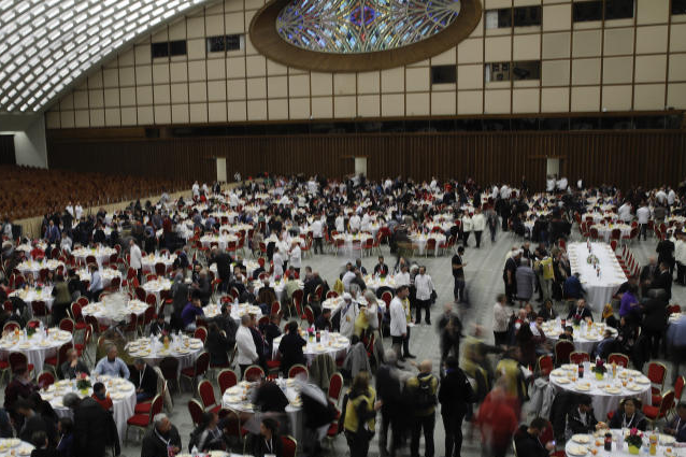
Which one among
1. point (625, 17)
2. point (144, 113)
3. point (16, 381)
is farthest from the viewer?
point (144, 113)

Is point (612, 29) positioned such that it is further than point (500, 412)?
Yes

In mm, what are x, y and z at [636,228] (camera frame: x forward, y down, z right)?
(22228, 9, 8865)

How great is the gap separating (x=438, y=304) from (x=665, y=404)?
7.22m

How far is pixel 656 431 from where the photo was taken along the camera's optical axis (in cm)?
818

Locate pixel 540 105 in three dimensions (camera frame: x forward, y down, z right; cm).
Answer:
(3449, -580, 931)

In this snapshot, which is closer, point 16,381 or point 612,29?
point 16,381

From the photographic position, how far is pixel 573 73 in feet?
110

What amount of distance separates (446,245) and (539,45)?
16.6 meters

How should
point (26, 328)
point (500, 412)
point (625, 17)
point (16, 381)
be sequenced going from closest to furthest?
point (500, 412) < point (16, 381) < point (26, 328) < point (625, 17)

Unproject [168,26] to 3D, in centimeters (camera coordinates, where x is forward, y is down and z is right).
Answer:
(4012, -1154, -999)

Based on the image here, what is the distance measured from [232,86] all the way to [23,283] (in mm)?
26164

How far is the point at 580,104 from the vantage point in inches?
1334

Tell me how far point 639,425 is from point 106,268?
1288 centimetres

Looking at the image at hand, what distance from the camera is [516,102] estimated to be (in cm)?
3486

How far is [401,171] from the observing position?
3761 centimetres

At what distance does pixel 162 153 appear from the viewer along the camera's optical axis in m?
41.8

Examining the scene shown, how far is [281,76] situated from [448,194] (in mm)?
14346

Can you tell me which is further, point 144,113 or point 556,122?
point 144,113

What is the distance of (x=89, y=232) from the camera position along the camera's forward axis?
20.8 meters

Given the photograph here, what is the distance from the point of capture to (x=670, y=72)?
32.2 meters

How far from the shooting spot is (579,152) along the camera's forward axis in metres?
34.5

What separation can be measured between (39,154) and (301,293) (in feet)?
120
